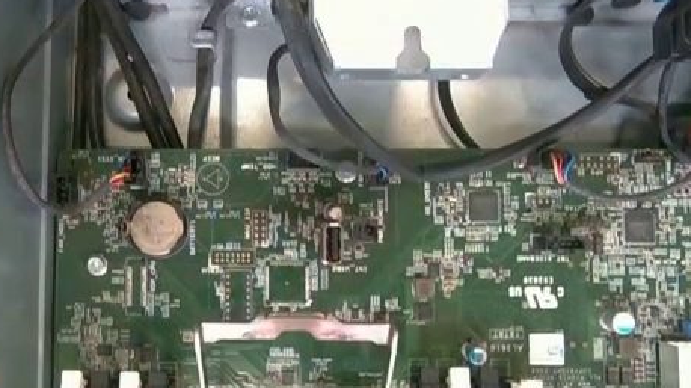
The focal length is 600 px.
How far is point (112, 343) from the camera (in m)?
0.23
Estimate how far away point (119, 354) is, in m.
0.22
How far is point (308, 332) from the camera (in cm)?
22.4
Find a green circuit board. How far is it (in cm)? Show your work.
Position in the image: (498, 266)
Edges: (55, 320), (659, 353)
Size in the image = √((659 − 55)² + (353 − 320)²) = 605 px
True size ≈ 22.6 cm
Distance from the camera = focal length × true size ÷ size in the image = 600 × 22.6 ÷ 605 = 22.4 cm
